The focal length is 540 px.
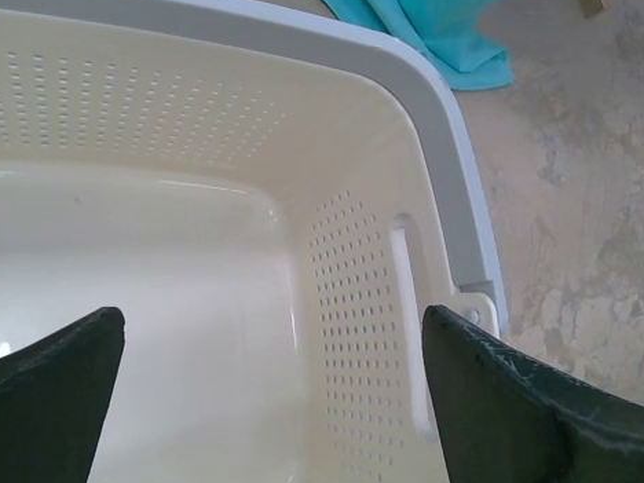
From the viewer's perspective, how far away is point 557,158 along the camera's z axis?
567mm

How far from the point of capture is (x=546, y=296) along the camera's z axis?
1.713 ft

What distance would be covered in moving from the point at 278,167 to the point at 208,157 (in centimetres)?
4.7

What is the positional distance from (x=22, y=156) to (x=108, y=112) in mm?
86

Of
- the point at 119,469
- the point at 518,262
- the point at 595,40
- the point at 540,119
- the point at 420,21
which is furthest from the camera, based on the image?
the point at 595,40

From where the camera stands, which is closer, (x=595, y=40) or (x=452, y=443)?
(x=452, y=443)

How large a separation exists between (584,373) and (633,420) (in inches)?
19.98

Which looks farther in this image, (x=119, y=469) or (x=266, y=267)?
(x=266, y=267)

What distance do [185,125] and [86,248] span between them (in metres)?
0.113

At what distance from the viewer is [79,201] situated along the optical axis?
346mm

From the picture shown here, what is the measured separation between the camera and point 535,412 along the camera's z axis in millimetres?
81

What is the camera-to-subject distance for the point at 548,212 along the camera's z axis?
0.545m

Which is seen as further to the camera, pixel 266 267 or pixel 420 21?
pixel 420 21

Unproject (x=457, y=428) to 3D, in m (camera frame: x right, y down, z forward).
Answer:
(0.029, 0.040, 0.117)

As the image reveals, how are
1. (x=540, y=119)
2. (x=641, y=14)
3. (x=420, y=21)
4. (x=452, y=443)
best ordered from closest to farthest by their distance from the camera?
1. (x=452, y=443)
2. (x=420, y=21)
3. (x=540, y=119)
4. (x=641, y=14)

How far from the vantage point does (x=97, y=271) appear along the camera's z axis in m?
0.345

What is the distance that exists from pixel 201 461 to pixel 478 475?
289mm

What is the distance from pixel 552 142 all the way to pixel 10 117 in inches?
19.93

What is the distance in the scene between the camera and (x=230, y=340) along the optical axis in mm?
376

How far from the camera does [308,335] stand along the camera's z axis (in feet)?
1.275

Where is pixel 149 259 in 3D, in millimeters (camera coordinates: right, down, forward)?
(-118, 12, 361)

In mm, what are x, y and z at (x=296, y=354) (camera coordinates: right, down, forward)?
(-19, 82, 394)

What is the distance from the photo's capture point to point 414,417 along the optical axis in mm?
278
